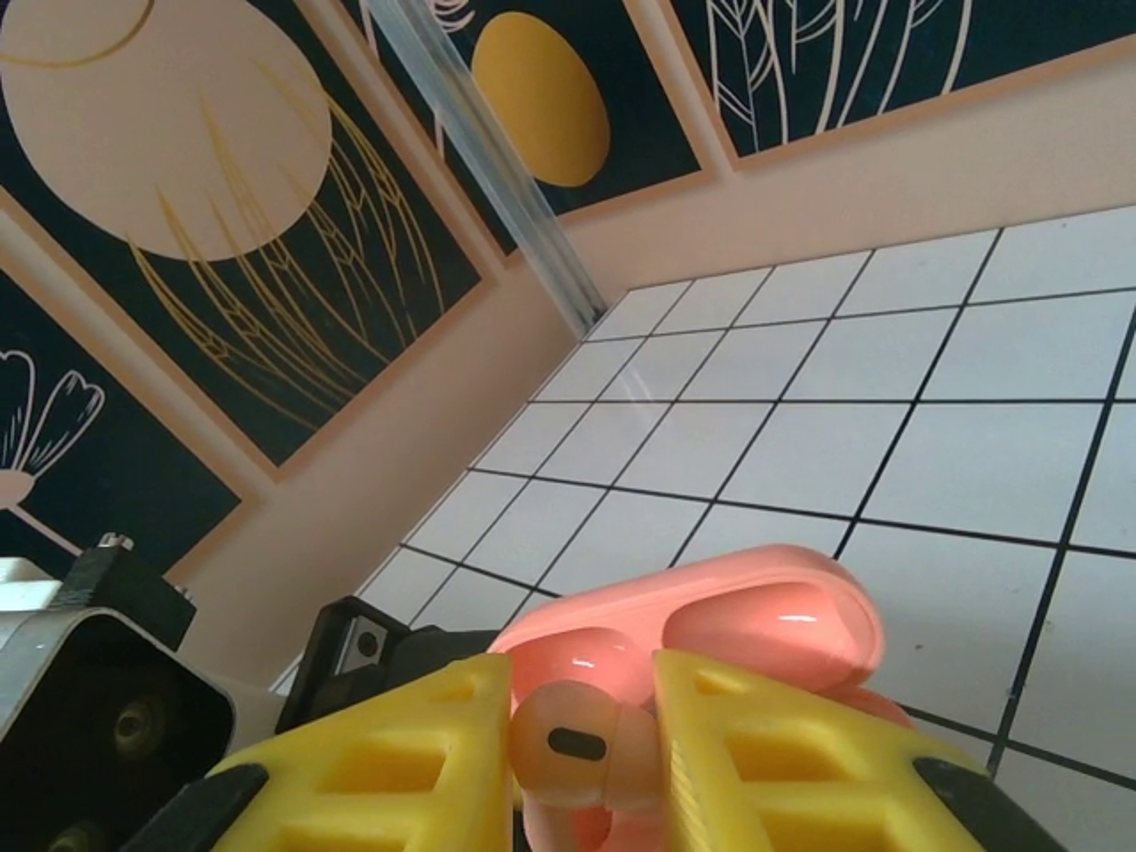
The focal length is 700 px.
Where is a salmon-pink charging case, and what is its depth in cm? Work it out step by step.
Position in the image: (778, 611)
Edge pixels: (510, 627), (881, 624)
Size in pixels = sqrt((881 - 510)**2 + (627 - 624)**2) = 371 px
Actual size ~ 5.3 cm
Distance from the camera = focal length * actual size / size in pixels = 700 * 5.3 / 371 = 10.0 cm
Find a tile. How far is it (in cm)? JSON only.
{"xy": [984, 469], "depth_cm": 37.3}
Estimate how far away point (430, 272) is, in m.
0.76
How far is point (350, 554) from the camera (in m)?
0.70
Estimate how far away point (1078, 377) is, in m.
0.39
